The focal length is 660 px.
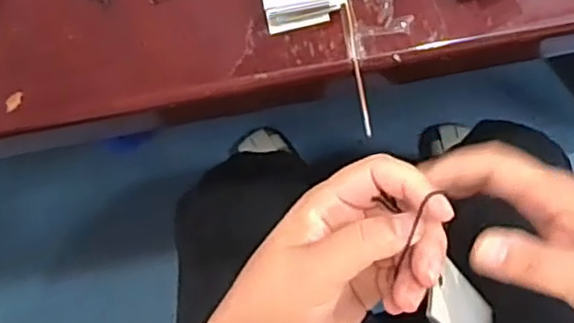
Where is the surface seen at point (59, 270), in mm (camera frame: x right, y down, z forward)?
(-342, 163, 1110)

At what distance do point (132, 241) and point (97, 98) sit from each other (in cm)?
76.9

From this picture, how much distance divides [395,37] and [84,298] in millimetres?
886

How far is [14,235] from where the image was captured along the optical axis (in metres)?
1.12

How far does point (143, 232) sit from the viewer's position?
3.620 feet

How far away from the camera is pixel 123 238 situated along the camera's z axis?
3.617 ft

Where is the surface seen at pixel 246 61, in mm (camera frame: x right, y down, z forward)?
(-20, -53, 352)

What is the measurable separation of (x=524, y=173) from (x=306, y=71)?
0.12 meters

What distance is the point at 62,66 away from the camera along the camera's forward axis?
36.7cm

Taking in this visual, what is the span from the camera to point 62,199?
110.7 cm

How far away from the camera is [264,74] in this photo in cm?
35.0

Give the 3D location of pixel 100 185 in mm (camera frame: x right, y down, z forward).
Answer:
(-284, 33, 1104)

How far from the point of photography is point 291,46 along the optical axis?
1.147 feet

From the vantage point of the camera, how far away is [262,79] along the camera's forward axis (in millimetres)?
350

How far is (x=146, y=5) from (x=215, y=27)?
39 mm

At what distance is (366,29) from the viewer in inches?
13.54
